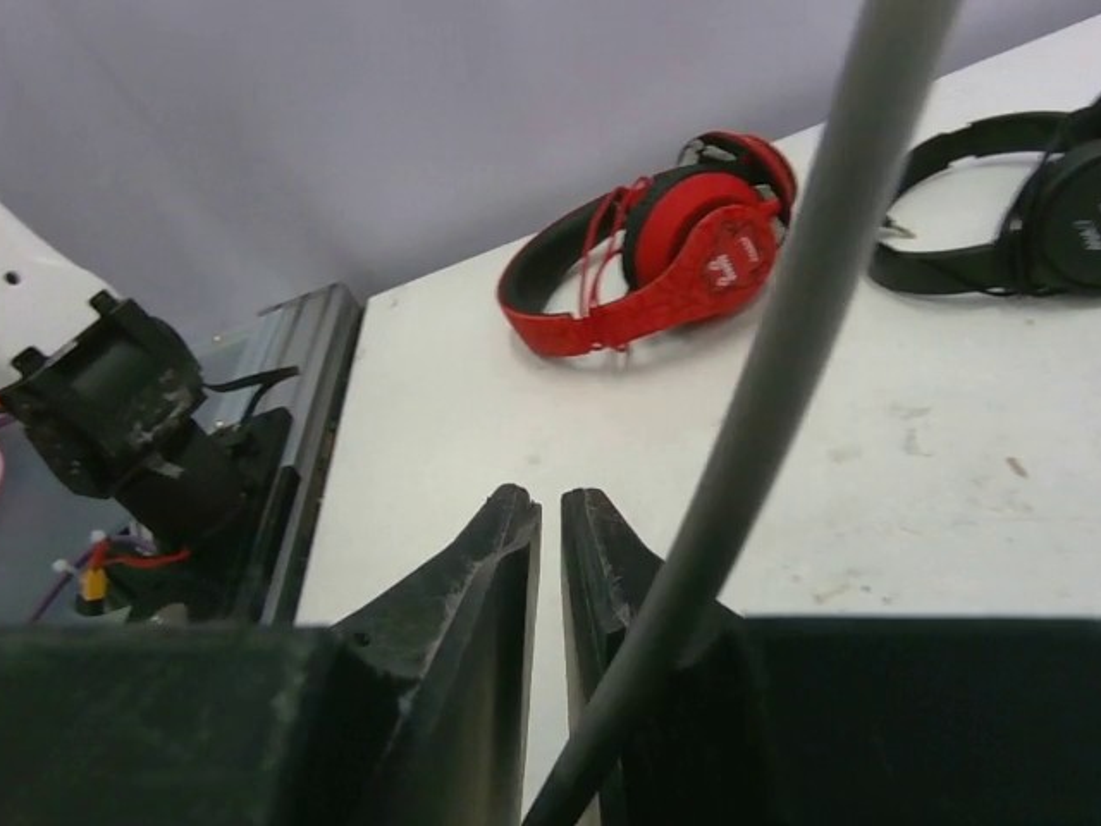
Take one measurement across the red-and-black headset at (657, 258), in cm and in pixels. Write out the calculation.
Physical size ≈ 18.9 cm
Edges: (522, 338), (795, 177)
Apparent size = √((795 - 522)² + (338 - 177)²) = 317 px
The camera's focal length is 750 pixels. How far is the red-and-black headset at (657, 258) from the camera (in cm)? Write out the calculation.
Distance from the camera = focal length × physical size / apparent size = 750 × 18.9 / 317 = 44.7 cm
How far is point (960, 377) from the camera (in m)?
0.35
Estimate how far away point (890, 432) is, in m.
0.34
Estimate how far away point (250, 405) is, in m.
0.54
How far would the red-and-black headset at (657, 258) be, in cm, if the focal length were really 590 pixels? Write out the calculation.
Distance from the camera = focal length × physical size / apparent size = 590 × 18.9 / 317 = 35.2 cm
